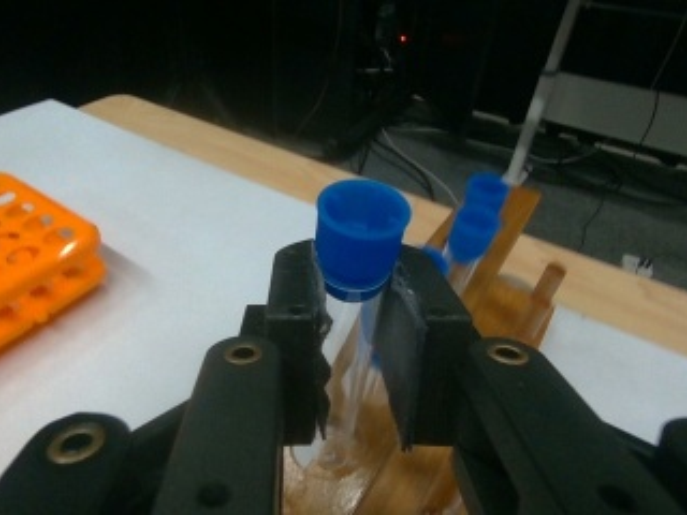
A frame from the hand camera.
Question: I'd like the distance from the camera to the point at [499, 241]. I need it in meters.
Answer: 0.235

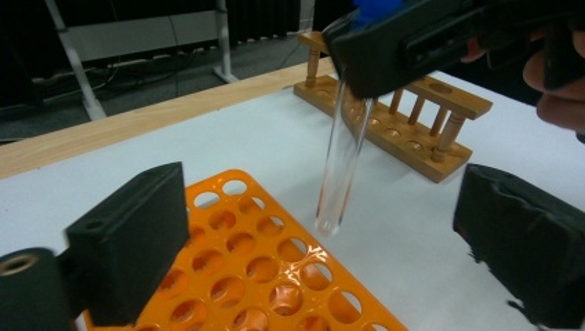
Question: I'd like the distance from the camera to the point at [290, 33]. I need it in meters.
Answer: 2.621

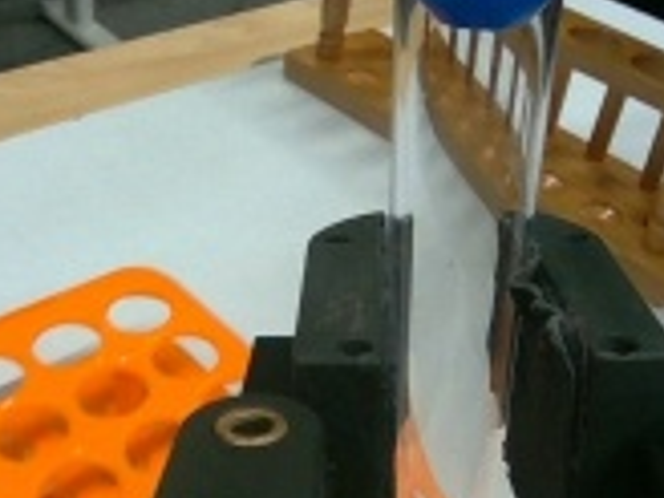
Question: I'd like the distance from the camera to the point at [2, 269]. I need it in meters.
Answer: 0.335

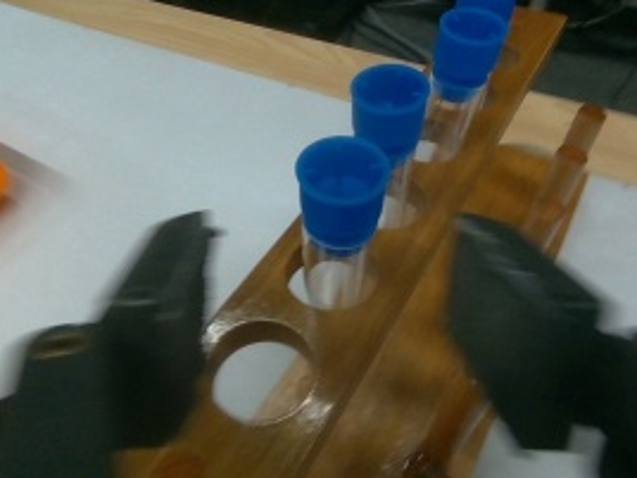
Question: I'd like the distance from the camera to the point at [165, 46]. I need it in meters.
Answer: 0.421

